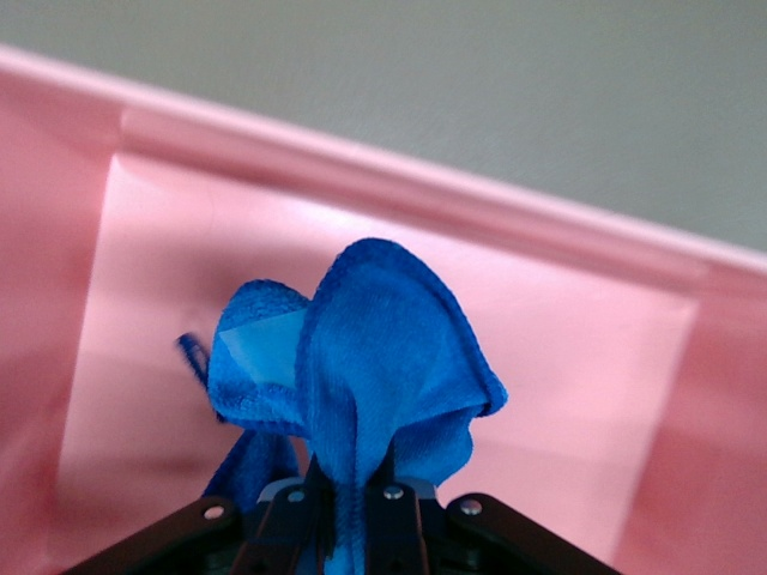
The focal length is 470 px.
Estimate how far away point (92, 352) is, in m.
0.23
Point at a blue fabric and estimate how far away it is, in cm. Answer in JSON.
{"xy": [385, 356], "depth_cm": 15.1}
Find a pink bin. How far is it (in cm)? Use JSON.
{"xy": [148, 200], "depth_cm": 21.8}
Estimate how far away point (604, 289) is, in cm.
24.0
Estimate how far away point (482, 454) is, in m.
0.25
